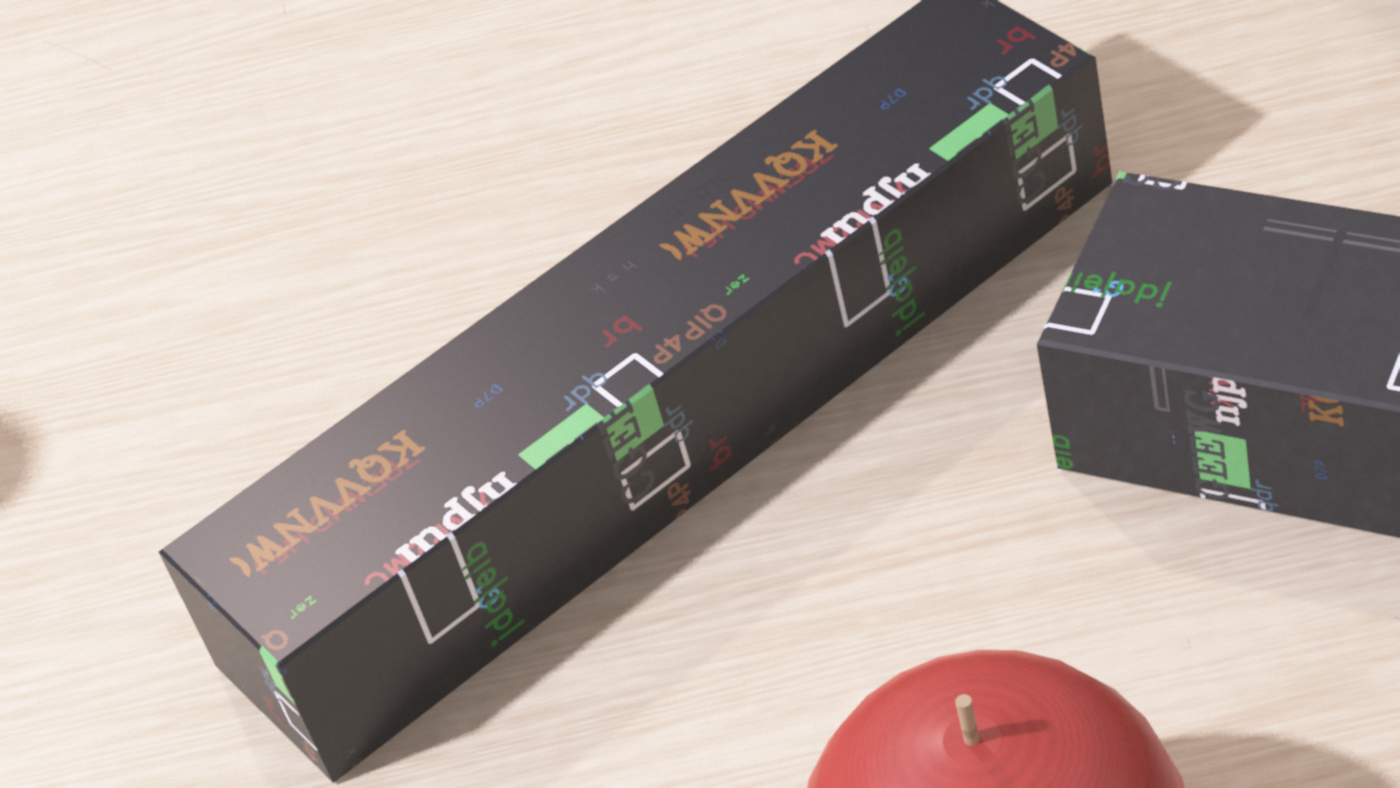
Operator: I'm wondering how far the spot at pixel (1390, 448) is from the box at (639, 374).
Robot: Roughly 14.1 centimeters
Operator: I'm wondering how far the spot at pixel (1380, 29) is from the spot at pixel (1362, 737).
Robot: Roughly 18.9 centimeters
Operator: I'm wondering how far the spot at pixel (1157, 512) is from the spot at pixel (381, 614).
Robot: Roughly 14.9 centimeters
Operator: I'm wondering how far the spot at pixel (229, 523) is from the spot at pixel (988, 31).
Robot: Roughly 18.7 centimeters
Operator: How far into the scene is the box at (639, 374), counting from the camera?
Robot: Roughly 59.2 centimeters
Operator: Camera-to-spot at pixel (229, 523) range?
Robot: Roughly 58.7 centimeters
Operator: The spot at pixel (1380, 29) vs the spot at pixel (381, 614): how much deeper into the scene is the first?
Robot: Roughly 10.0 centimeters
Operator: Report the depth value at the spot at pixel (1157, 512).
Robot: Roughly 59.3 centimeters
